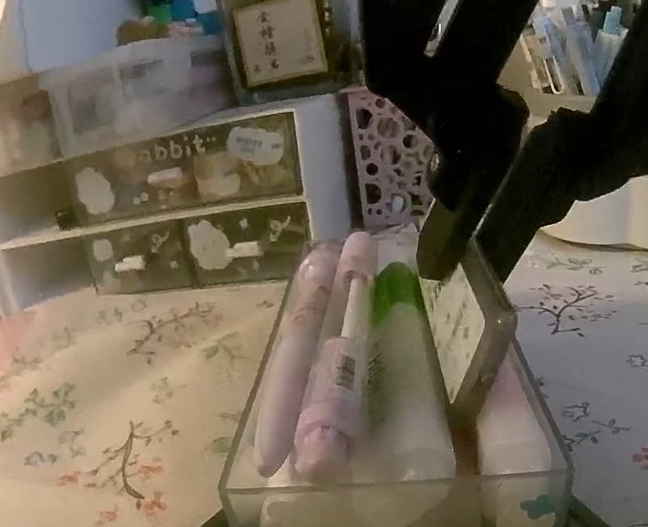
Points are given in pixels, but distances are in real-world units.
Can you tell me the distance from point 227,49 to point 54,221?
15.6 cm

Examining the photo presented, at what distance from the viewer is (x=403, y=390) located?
0.133 metres

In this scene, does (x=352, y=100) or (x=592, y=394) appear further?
(x=352, y=100)

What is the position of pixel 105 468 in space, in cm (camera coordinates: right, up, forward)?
(-8.0, -6.9, 19.4)

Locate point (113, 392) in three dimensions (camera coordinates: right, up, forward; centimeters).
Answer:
(-9.2, -5.2, 24.5)

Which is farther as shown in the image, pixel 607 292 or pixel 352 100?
pixel 352 100

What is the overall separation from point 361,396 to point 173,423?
0.114m

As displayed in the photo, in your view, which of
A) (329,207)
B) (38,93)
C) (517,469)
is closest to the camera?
(517,469)

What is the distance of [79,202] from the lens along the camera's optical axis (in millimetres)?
339

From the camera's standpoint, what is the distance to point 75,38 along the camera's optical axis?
306mm

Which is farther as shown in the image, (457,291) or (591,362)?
(591,362)

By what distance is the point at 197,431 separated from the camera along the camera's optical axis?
207 millimetres

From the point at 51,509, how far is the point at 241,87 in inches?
11.30

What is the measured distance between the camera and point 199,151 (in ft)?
1.028

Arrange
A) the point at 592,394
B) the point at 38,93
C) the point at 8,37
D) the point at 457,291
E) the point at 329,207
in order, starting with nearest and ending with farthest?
the point at 457,291 → the point at 592,394 → the point at 8,37 → the point at 38,93 → the point at 329,207

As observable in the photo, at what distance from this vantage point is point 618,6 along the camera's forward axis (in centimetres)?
28.2

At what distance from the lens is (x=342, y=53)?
39.1cm

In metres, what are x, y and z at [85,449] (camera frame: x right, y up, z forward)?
(-0.093, -0.066, 0.208)

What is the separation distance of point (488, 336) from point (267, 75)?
29.6cm

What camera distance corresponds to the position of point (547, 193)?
0.452 feet

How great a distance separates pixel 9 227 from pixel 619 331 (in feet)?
1.194

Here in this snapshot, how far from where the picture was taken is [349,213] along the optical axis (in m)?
0.405

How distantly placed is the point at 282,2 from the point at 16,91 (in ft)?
0.547
